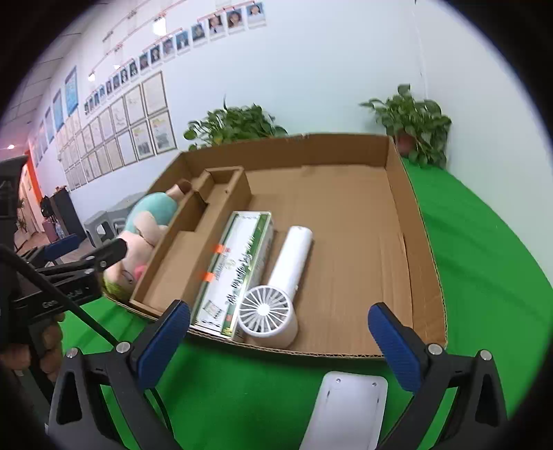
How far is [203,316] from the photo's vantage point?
0.687ft

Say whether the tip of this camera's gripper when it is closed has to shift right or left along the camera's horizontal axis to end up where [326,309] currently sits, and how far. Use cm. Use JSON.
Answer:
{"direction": "right", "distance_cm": 5.3}

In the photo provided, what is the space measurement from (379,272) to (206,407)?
0.26m

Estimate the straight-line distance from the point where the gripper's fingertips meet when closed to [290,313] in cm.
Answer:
6.5

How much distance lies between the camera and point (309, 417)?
145 mm

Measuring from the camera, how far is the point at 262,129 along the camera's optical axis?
98.4 cm

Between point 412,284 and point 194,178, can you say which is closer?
point 412,284

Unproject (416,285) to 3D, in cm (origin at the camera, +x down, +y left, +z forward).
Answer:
(5.4, -15.6, 19.8)

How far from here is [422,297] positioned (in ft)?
0.58

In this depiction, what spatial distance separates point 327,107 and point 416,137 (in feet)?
1.68

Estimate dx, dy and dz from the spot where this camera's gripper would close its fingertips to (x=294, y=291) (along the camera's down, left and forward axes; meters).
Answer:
(0.024, -0.016, 0.098)

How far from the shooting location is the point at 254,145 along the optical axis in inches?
15.25

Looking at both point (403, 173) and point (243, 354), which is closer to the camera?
point (243, 354)

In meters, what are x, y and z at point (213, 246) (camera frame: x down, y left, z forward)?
(0.013, 0.084, 0.263)

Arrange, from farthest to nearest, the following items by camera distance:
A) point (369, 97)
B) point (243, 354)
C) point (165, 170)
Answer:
point (369, 97)
point (165, 170)
point (243, 354)

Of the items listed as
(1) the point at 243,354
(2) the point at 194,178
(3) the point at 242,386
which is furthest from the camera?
(2) the point at 194,178

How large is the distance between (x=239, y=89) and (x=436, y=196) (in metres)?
1.13

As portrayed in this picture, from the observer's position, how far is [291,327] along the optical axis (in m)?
0.19

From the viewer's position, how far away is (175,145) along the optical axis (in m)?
1.28

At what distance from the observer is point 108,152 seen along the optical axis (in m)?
1.40

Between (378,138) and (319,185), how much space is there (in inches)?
5.83

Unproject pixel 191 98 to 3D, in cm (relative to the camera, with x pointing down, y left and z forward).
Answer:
(-89.0, 56.4, 106.5)

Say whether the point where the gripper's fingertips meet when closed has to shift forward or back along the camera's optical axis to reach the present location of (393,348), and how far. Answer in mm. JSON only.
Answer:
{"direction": "back", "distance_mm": 56}

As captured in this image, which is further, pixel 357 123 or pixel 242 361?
pixel 357 123

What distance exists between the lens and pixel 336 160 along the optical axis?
1.247 ft

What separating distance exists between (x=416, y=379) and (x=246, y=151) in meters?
0.43

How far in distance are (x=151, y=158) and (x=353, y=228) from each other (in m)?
1.68
